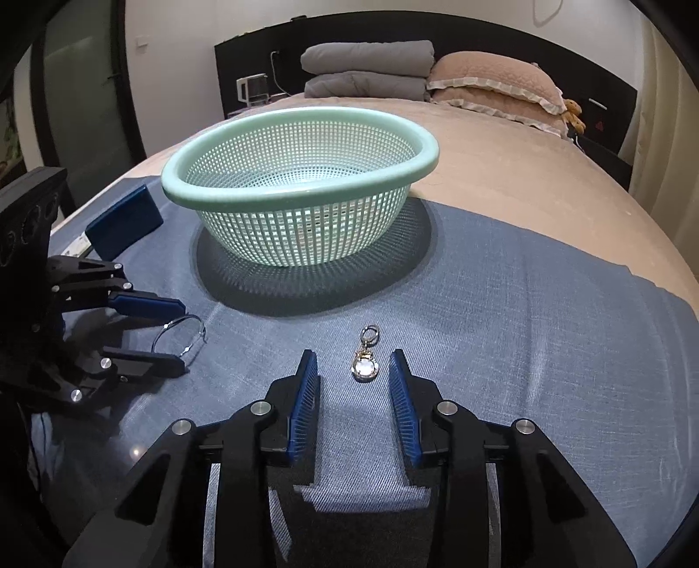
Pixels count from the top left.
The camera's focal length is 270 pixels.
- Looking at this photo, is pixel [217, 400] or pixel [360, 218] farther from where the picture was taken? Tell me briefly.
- I'd go with pixel [360, 218].
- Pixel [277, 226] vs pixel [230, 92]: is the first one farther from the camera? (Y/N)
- N
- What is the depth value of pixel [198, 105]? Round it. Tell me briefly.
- Approximately 143 centimeters.
